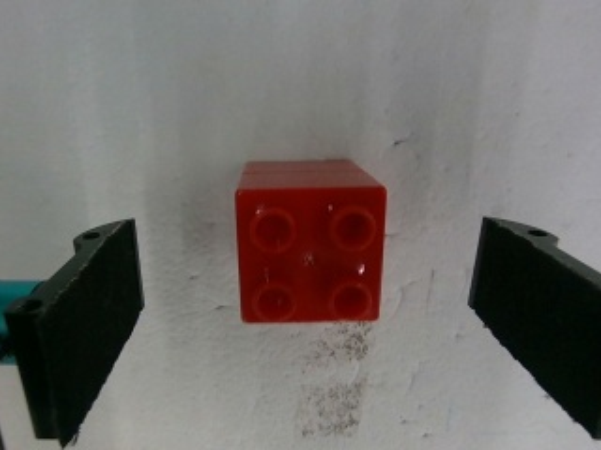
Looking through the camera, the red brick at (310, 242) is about 9 centimetres away.
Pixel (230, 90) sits 11 centimetres from the camera.
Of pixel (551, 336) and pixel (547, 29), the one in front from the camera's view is pixel (551, 336).
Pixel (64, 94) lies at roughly 11 centimetres from the camera.
